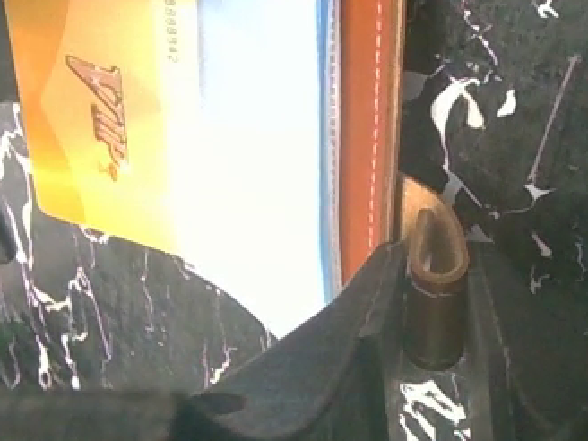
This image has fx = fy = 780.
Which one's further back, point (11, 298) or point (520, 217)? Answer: point (11, 298)
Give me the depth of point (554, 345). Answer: around 8.8 cm
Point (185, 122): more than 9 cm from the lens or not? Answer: yes
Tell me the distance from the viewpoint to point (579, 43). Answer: around 11.5 cm
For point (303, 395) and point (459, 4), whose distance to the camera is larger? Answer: point (459, 4)
